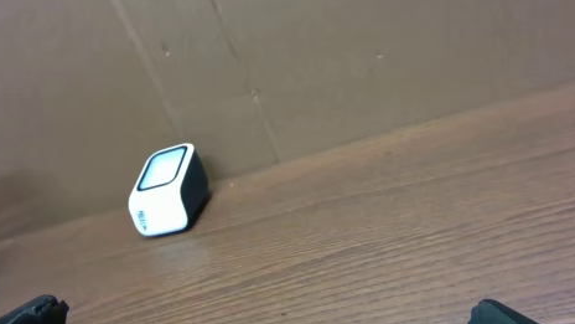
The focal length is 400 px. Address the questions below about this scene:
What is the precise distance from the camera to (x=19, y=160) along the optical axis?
74.5 cm

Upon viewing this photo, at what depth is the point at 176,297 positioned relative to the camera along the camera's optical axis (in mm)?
434

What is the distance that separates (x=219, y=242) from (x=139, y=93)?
29.8 centimetres

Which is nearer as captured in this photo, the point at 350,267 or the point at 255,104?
the point at 350,267

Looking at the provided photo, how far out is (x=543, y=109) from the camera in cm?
50.9

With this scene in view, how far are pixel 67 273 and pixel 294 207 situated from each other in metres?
0.359

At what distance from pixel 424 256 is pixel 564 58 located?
375 mm

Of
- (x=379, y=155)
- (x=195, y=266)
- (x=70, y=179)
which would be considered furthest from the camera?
(x=70, y=179)

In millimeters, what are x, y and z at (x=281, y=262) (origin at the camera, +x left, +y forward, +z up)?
(6, 424, -107)

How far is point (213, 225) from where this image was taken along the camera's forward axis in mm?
553

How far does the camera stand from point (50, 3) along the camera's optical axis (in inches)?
23.66

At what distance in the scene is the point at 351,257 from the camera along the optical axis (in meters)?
0.391

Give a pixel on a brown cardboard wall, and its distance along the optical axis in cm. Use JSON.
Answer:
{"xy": [317, 50], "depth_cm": 57.8}

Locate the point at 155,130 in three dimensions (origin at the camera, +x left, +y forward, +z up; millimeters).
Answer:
(223, 674, 52)

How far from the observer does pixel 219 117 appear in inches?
25.39

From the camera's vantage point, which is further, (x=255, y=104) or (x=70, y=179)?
(x=70, y=179)

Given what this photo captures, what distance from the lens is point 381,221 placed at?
1.395ft

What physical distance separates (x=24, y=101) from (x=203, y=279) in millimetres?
497
